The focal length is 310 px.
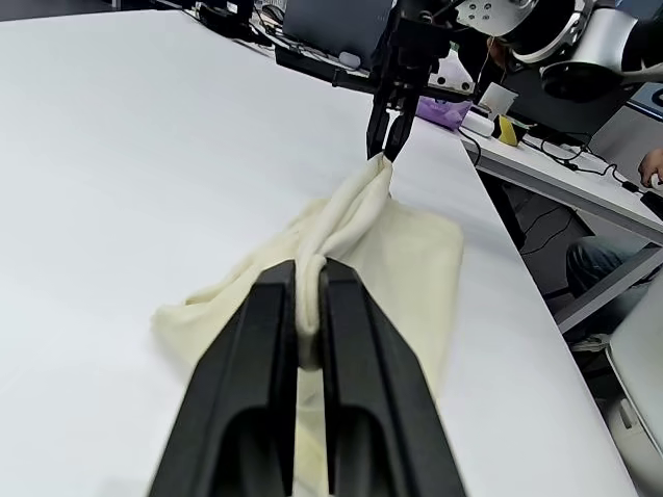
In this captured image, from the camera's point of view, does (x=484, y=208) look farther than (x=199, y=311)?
Yes

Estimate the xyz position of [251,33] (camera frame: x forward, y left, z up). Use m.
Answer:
(0.724, 0.178, 0.478)

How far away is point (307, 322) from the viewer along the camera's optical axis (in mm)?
79

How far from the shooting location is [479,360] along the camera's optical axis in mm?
238

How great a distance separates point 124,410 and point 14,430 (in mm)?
40

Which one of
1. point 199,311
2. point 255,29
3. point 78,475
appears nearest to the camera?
point 78,475

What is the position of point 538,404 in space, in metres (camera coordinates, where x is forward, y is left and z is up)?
(0.225, -0.150, -0.114)

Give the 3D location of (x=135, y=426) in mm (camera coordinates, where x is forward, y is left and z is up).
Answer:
(138, 88, -80)

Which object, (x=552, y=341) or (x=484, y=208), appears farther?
(x=484, y=208)

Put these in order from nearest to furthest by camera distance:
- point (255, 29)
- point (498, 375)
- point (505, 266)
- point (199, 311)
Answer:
1. point (199, 311)
2. point (498, 375)
3. point (505, 266)
4. point (255, 29)

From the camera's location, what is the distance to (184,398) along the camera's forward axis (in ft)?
0.192

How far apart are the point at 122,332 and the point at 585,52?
42.8 cm

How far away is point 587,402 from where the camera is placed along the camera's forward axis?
0.243m

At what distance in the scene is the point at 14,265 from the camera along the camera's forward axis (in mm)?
174

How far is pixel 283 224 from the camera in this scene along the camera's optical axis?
0.942ft

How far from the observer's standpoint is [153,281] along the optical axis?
0.650 feet

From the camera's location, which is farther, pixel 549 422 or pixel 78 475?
pixel 549 422

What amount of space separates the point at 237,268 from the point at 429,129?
77.0cm

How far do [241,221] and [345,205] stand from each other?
0.161 meters

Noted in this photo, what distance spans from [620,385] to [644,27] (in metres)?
0.303

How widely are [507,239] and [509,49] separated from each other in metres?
0.228

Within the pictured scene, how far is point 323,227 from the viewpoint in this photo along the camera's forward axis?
4.53 inches

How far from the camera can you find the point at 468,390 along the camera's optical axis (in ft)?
0.695
